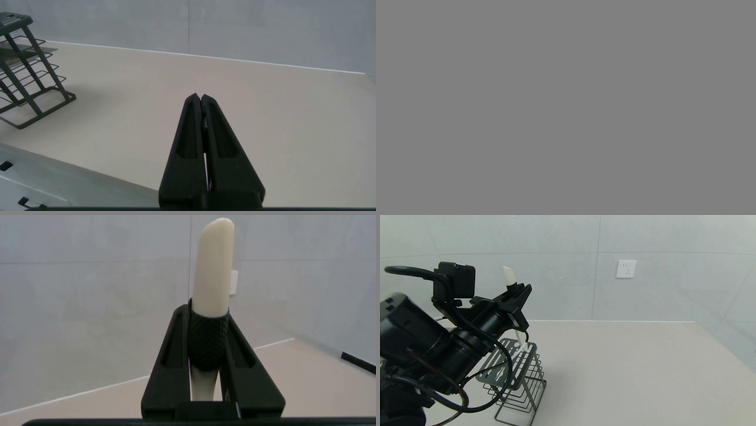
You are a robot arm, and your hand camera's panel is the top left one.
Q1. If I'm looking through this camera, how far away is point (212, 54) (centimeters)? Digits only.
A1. 73.0

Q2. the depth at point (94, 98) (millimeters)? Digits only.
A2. 507

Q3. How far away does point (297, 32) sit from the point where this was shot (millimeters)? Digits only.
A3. 616

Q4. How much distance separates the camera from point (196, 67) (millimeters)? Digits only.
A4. 604

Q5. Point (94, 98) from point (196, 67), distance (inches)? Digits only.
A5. 12.2

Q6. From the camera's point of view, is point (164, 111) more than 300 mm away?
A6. yes

